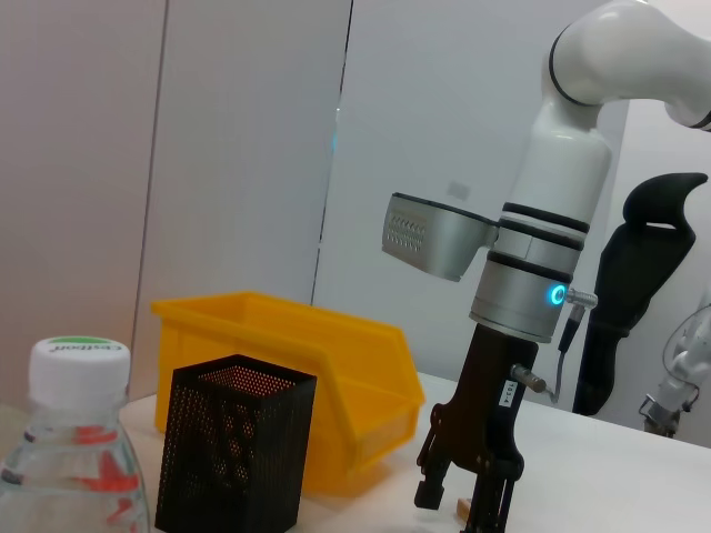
From where the picture was taken, pixel (652, 128) is about 95 inches away.
The range from the camera to the pen holder at (228, 455) is 17 inches.
The scene depth at the trash can at (323, 389) is 20 inches.
Out of pixel (632, 319) and pixel (156, 452), the one further from the camera is pixel (632, 319).
Of pixel (41, 217) and pixel (536, 287), the one farther from the camera is pixel (41, 217).
Pixel (700, 234) appears at a camera distance of 92 inches.
Measured from the camera, pixel (397, 149) is 39 inches away.
